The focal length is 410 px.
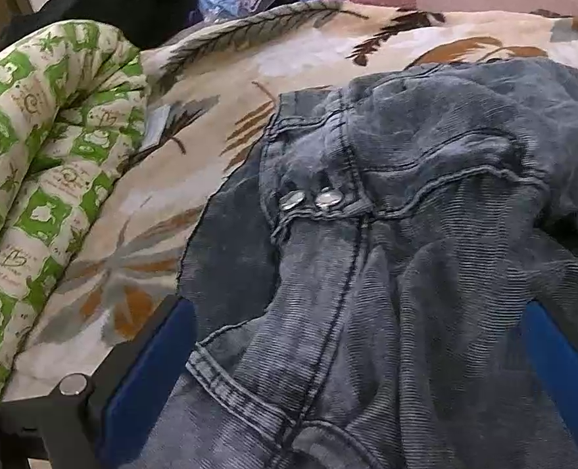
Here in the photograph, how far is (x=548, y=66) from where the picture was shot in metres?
0.236

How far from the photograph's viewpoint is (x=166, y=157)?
0.355m

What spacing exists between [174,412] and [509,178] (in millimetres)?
164

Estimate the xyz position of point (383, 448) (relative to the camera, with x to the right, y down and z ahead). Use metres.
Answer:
(0.029, 0.073, 0.120)

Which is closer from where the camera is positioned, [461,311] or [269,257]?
[461,311]

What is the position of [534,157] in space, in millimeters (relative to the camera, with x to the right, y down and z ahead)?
(98, -29, 138)

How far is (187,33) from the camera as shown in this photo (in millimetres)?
598

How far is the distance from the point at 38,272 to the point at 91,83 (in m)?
0.187

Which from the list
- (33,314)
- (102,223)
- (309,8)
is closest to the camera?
(33,314)

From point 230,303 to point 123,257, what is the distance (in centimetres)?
11.4

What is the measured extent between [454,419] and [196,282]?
0.529 feet

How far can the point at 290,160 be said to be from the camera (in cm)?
25.7

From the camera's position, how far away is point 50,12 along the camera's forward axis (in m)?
0.404

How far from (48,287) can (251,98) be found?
25.8 centimetres

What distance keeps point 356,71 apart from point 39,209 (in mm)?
324

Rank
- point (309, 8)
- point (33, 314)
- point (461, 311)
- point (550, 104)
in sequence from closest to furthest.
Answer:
1. point (461, 311)
2. point (550, 104)
3. point (33, 314)
4. point (309, 8)

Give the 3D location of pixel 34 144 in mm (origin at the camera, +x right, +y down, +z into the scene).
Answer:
(-209, -63, 273)

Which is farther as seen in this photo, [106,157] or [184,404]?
[106,157]

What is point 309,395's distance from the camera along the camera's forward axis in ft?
0.477

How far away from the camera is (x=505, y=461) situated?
4.34 inches

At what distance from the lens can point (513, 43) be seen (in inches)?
13.55

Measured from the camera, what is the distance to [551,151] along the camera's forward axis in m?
0.138

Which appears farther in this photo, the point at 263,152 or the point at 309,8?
the point at 309,8
